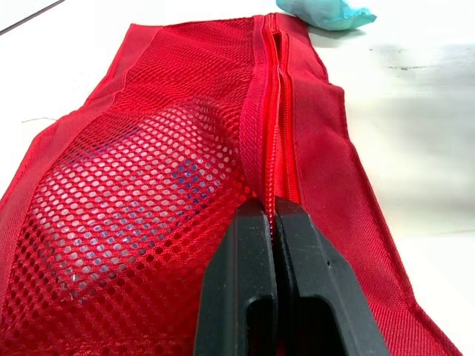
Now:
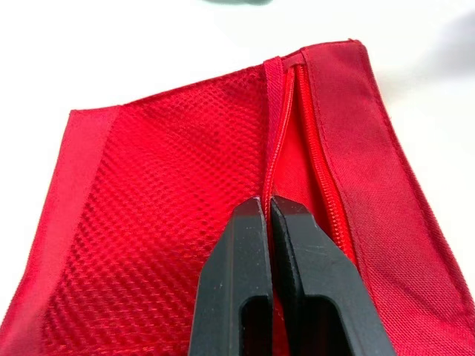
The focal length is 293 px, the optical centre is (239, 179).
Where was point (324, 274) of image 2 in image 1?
on the gripper
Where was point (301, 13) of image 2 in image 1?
[385, 53]
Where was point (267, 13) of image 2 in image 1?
[353, 48]
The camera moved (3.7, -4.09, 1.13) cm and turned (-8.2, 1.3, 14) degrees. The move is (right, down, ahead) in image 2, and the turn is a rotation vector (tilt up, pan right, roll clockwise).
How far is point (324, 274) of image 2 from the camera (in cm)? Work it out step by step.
In image 1: it moves with the camera, so can't triangulate
Depth ≈ 6.0 cm
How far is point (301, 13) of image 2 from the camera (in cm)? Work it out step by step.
In image 1: (385, 53)
Lens distortion: small
Without the rotation = (385, 53) rotated by (8.2, -1.3, -14) degrees = (346, -33)
Disparity in y = -33 - 13 = -46 px
Pixels from centre = -33 - 179 = -212 px
Depth = (focal length · move down - pixels from centre · move ahead) / disparity = (293 · (-4.09) - (-212) · 1.13) / (-46) = (-1198.37 - (-239.56)) / (-46) = -958.81 / (-46) = 20.8 cm
